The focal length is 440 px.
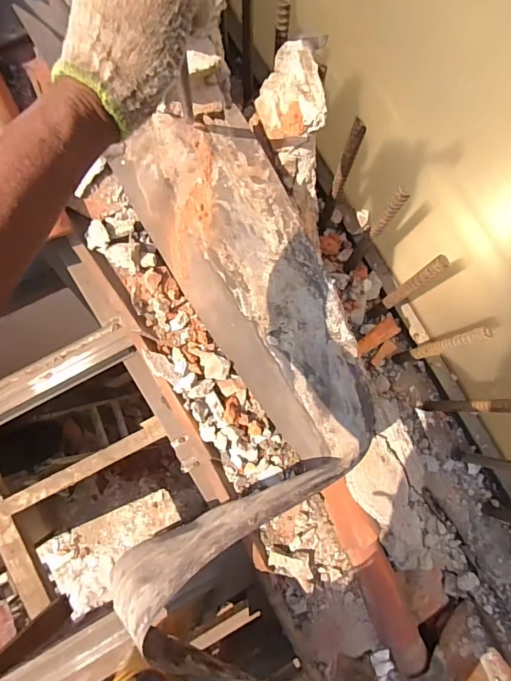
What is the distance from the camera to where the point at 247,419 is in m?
0.685

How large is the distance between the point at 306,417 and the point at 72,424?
239.6 centimetres

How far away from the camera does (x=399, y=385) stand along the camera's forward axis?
2.793 ft

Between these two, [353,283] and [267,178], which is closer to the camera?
[267,178]

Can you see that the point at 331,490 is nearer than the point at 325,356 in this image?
No

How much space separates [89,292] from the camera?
69.8cm

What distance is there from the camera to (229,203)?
601mm

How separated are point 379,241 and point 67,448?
2465 mm

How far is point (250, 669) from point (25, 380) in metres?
1.090

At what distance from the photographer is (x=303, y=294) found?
0.605m

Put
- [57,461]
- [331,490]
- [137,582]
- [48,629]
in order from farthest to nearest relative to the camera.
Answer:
1. [57,461]
2. [48,629]
3. [331,490]
4. [137,582]

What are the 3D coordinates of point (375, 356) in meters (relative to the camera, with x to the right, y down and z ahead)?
(0.229, 0.031, 0.840)

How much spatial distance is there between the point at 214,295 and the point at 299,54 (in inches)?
13.03

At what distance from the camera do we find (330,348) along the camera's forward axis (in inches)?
24.20

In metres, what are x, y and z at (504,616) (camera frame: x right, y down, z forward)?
(0.475, 0.527, 0.837)

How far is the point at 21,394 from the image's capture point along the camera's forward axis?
664 mm

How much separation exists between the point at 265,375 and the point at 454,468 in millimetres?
443

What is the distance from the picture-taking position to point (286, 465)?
0.742 m

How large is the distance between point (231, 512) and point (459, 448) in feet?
1.619

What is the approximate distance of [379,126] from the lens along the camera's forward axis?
708mm

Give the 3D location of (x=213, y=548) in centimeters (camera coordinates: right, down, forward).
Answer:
(-5.2, 25.9, 54.5)

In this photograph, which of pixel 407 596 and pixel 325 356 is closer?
pixel 325 356

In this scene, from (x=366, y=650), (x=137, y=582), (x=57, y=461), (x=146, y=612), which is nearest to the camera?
(x=146, y=612)
